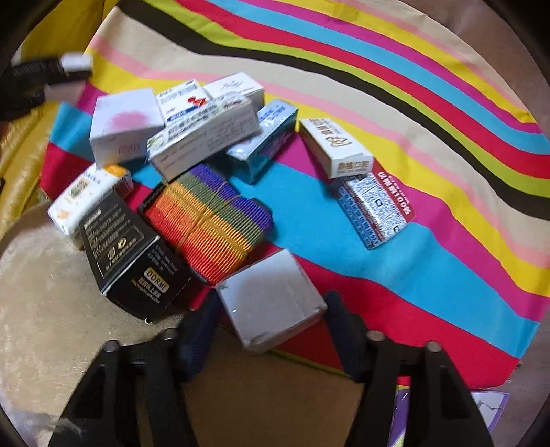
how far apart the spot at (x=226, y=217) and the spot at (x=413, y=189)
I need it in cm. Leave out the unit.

17.0

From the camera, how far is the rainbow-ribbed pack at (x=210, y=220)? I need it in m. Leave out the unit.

0.114

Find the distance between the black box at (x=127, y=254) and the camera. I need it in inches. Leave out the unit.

3.1

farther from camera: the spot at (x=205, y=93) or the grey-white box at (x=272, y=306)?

spot at (x=205, y=93)

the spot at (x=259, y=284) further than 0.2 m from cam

no

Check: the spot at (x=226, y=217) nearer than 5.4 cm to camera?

no

